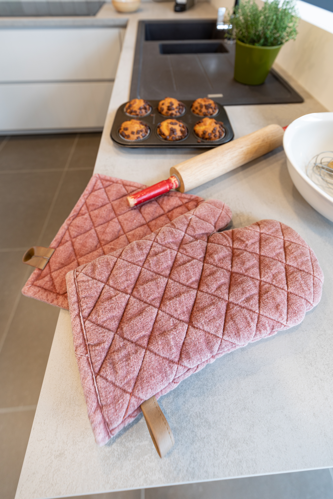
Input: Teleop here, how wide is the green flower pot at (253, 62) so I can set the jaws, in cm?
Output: 13.7cm
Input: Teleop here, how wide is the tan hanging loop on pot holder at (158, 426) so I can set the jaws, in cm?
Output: 2.1cm
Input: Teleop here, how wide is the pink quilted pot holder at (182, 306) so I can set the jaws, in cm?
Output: 17.3cm
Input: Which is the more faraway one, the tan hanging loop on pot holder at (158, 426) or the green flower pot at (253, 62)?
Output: the green flower pot
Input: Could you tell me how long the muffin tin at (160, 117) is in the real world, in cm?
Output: 24.0cm
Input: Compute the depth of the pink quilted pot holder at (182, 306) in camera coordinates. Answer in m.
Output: 0.396m
